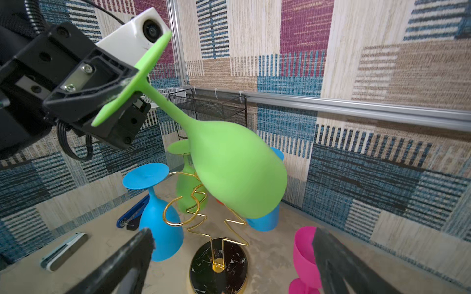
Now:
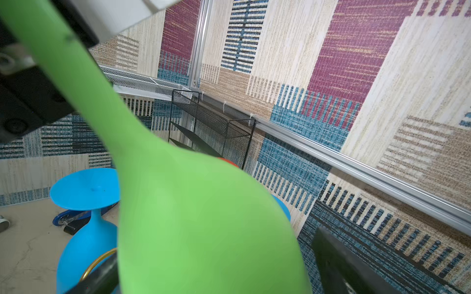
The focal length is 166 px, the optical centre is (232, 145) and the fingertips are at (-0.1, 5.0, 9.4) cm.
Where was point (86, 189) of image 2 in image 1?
[142, 179]
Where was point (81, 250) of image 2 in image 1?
[152, 217]
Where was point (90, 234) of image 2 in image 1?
[153, 206]
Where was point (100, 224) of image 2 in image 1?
[156, 200]
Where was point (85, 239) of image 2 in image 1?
[151, 209]
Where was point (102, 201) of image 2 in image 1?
[155, 181]
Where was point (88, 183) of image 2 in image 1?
[141, 175]
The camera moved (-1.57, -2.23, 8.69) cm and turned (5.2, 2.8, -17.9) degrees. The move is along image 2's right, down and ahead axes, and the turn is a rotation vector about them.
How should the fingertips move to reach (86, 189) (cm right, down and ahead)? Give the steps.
Match in image 1: (142, 179)
Lens distortion: small
Corrected for the turn = (142, 179) rotated by (-5.2, -2.8, 17.9) degrees = (121, 164)
Shift in x = 121 - 86 = 35 px
Pixels from centre = 121 - 232 = -111 px
Depth = (focal length * move right - pixels from centre * move ahead) / shift = (166 * (-1.57) - (-111) * 8.69) / 35 = (-260.62 - (-964.59)) / 35 = 703.97 / 35 = 20.1 cm
Right of the camera: about -17.8 cm
Down from the camera: about 5.0 cm
From the fingertips = (right, down, depth) - fingertips = (-17.8, 5.0, 20.1) - (-0.1, 5.0, 9.4) = (-17.7, 0.0, 10.7) cm
Between the fingers? no
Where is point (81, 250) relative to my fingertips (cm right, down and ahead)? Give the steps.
Match in image 1: (152, 217)
Lens distortion: small
Corrected for the turn = (152, 217) rotated by (-5.2, -2.8, 17.9) degrees = (116, 206)
Shift in y = 206 - 250 = -44 px
Pixels from centre = 206 - 145 = 61 px
Depth = (focal length * move down - pixels from centre * move ahead) / shift = (166 * (-2.23) - 61 * 8.69) / (-44) = (-370.18 - 530.09) / (-44) = -900.27 / (-44) = 20.5 cm
Right of the camera: about -18.8 cm
Down from the camera: about 12.3 cm
From the fingertips = (right, down, depth) - fingertips = (-18.8, 12.3, 20.5) - (-0.1, 5.0, 9.4) = (-18.7, 7.3, 11.1) cm
Between the fingers? no
